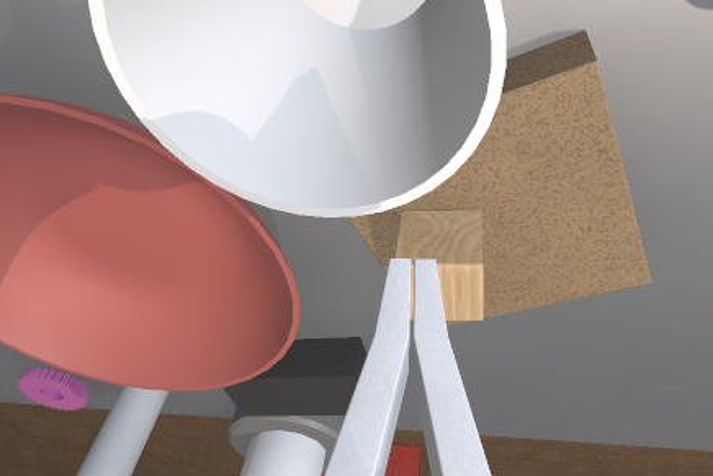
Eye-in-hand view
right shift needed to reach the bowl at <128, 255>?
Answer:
no
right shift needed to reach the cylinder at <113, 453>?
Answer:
no
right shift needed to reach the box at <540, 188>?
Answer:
yes
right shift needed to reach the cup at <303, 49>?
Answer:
no
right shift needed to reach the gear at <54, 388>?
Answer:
no
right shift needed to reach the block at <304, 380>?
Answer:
no
